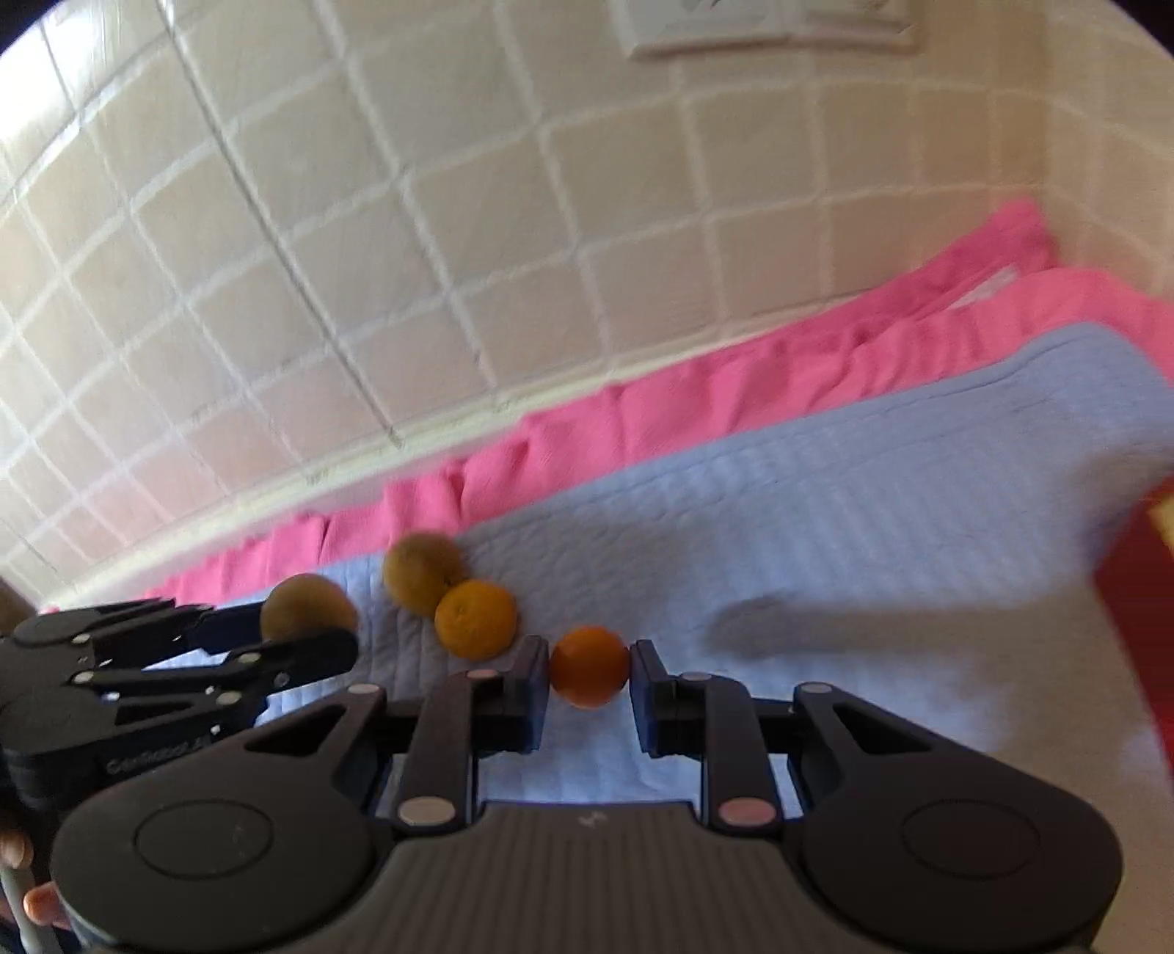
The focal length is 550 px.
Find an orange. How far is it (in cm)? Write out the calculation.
Location: (588, 660)
Edge pixels: (560, 694), (618, 637)
Size in pixels = √((618 − 560)² + (694 − 637)²) = 81 px
True size ≈ 2.1 cm
Depth = focal length × true size ÷ size in pixels = 550 × 2.1 ÷ 81 = 14.3 cm
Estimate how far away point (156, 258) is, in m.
0.213
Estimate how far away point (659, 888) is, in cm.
4.5
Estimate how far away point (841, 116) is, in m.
0.221
